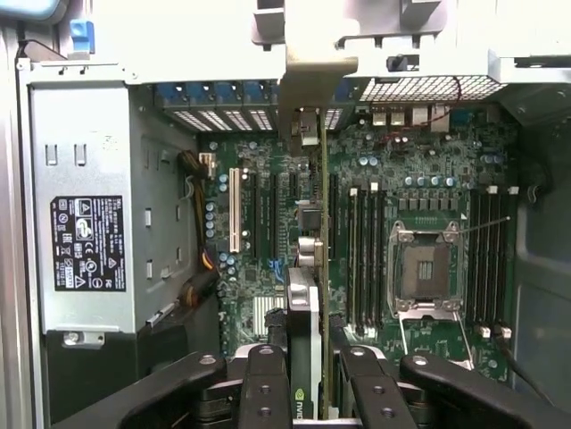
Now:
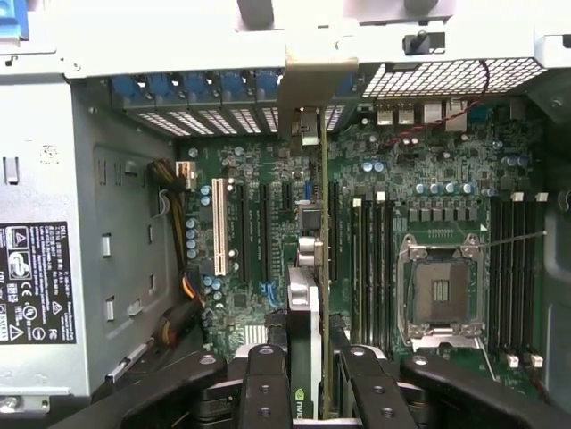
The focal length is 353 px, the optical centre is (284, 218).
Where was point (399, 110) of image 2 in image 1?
[391, 113]
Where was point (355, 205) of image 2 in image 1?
[352, 193]
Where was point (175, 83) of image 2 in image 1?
[206, 88]
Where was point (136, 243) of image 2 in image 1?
[167, 219]
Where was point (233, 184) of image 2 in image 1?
[247, 173]
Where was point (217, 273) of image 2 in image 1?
[231, 249]
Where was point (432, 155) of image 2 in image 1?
[420, 153]
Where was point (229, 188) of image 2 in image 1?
[244, 177]
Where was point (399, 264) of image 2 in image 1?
[389, 246]
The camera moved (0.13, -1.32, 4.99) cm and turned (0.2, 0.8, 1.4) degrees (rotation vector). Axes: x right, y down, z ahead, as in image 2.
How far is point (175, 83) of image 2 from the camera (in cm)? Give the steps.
In image 1: (206, 88)
Lens distortion: small
With the camera's turn undone = (206, 88) rotated by (-0.2, -0.8, -1.4) degrees = (198, 91)
Shift in x = 198 - 175 = 23 px
Pixels from centre = 198 - 284 = -86 px
Depth = (focal length * move right - pixels from centre * move ahead) / shift = (353 * 0.13 - (-86) * 4.99) / 23 = (45.89 - (-429.14)) / 23 = 475.03 / 23 = 20.7 cm
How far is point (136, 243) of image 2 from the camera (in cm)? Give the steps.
In image 1: (167, 219)
Lens distortion: small
With the camera's turn undone = (167, 219) rotated by (-0.2, -0.8, -1.4) degrees = (162, 223)
Shift in x = 162 - 136 = 26 px
Pixels from centre = 162 - 284 = -122 px
Depth = (focal length * move right - pixels from centre * move ahead) / shift = (353 * 0.13 - (-122) * 4.99) / 26 = (45.89 - (-608.78)) / 26 = 654.67 / 26 = 25.2 cm
